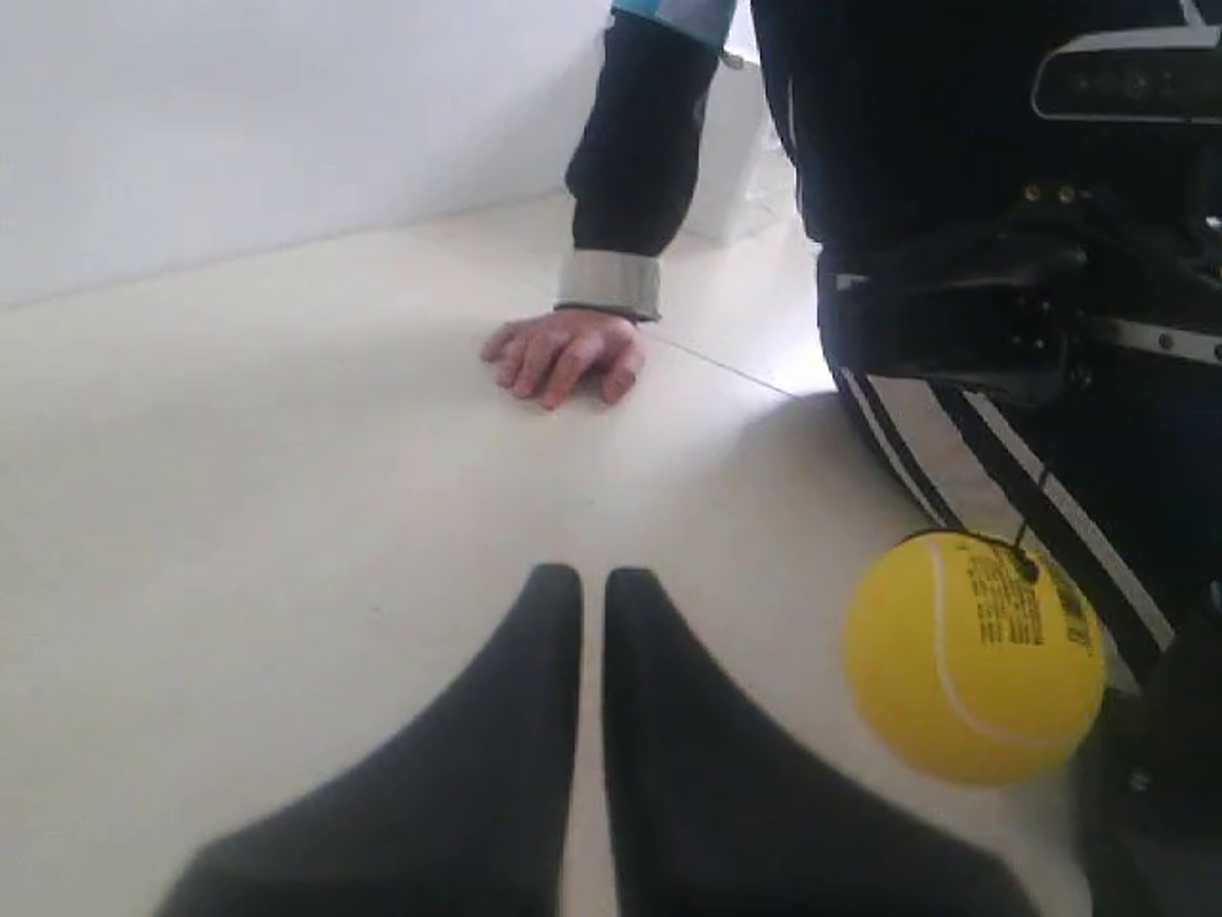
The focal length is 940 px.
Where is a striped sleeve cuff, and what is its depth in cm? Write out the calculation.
Pixel: (613, 281)
Endpoints: (562, 276), (658, 290)
Apparent size = sqrt((658 - 562)^2 + (290 - 276)^2) = 97 px
Physical size: about 8.5 cm
Depth = focal length * physical size / apparent size = 940 * 8.5 / 97 = 82.4 cm
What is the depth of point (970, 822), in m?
0.438
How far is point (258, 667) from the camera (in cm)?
41.1
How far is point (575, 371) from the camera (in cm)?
71.6
